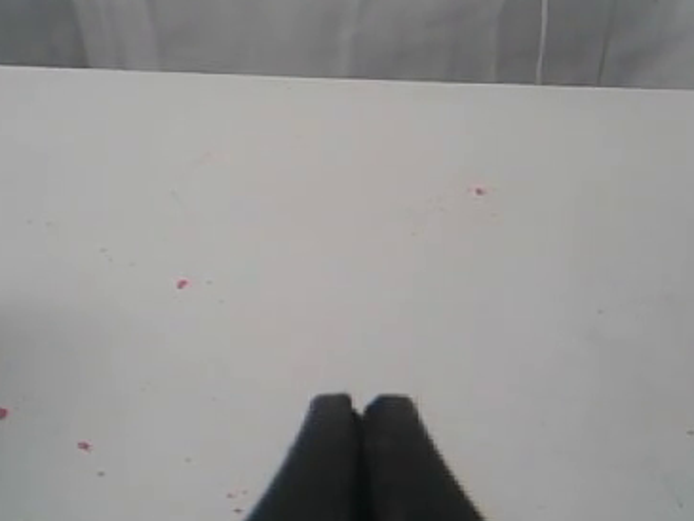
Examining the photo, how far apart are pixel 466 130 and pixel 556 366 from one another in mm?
226

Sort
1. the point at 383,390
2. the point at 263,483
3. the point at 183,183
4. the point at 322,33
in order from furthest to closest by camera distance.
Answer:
the point at 322,33 > the point at 183,183 > the point at 383,390 > the point at 263,483

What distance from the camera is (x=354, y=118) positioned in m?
0.645

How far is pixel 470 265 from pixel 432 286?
2.9 centimetres

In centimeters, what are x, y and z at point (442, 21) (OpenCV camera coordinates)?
(8.1, -20.3, 78.8)

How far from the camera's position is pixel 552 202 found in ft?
1.848

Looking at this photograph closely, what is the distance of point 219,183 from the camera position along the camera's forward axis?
58.3 cm

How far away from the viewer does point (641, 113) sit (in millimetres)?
646

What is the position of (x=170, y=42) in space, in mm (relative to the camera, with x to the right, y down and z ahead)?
(-153, -189, 803)

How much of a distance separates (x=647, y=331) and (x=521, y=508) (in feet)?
0.430

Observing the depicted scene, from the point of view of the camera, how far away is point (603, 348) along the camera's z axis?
464mm

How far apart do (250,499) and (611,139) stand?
35.9 cm

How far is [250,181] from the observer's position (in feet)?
1.919

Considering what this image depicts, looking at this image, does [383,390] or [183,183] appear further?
[183,183]

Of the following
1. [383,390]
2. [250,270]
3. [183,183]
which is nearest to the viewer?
[383,390]

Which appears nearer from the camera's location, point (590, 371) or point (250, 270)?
point (590, 371)

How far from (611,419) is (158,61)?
1.773 ft

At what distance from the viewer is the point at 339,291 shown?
50.1 cm

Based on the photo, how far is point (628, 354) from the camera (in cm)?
46.2

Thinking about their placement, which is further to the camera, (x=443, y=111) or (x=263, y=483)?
(x=443, y=111)

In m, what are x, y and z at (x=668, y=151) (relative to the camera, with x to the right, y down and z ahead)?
(0.209, -0.071, 0.609)

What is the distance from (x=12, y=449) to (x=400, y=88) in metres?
0.383

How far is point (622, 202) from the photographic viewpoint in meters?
0.563
